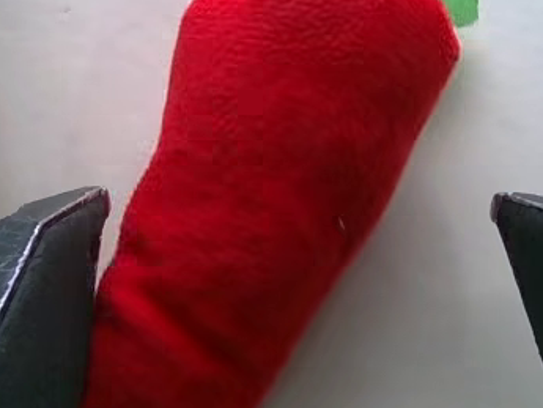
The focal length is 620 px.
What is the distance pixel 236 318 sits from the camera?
9.4cm

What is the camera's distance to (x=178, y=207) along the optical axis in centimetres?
9.6

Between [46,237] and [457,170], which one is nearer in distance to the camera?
[46,237]

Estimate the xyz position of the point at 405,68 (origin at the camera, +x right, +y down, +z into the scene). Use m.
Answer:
(0.022, -0.023, 0.102)

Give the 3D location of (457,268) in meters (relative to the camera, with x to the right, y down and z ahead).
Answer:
(0.032, 0.011, 0.109)

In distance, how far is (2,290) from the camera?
2.59 inches

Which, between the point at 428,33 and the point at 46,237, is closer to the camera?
the point at 46,237

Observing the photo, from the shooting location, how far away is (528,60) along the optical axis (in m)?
0.127

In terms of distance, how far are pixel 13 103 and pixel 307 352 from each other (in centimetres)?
7.4

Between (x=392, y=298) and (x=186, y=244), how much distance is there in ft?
0.120

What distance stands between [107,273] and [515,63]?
0.296ft

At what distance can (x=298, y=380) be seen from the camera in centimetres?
10.4

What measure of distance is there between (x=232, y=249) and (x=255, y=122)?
2.0 cm

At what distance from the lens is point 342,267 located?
101 mm

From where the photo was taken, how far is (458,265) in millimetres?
109

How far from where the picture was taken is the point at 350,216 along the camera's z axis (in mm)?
99

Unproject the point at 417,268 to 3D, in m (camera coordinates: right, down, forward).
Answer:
(0.025, 0.011, 0.109)

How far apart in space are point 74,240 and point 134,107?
0.047 meters

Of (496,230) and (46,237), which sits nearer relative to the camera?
(46,237)

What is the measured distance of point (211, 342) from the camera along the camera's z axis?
94mm

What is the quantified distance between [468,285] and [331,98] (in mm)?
40
